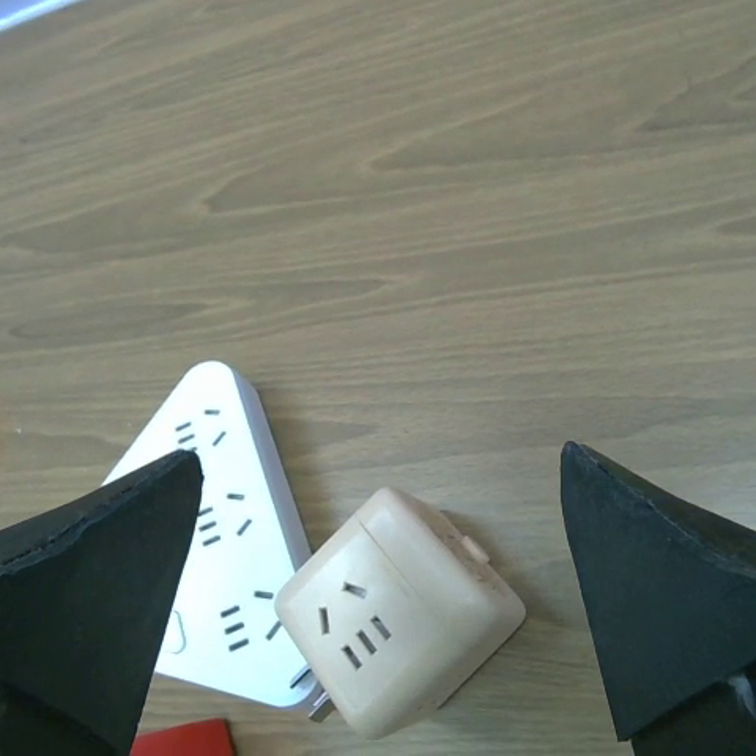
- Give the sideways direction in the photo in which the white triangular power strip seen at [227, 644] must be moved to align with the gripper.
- Right
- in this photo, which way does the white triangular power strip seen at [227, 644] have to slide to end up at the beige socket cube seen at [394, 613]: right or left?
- Right
